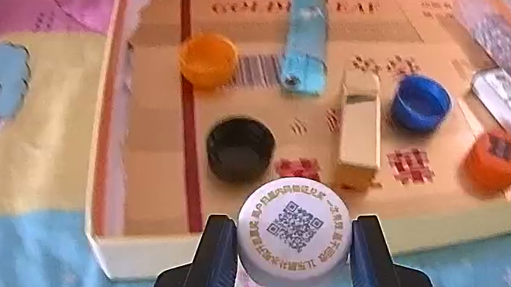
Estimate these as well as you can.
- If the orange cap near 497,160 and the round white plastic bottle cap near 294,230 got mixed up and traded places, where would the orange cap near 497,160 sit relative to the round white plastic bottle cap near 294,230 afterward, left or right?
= left
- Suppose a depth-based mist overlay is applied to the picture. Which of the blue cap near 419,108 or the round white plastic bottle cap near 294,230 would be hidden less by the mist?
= the round white plastic bottle cap
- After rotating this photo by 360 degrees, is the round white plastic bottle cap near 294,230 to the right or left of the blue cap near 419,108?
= left
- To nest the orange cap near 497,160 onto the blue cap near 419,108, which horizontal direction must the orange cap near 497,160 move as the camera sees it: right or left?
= left
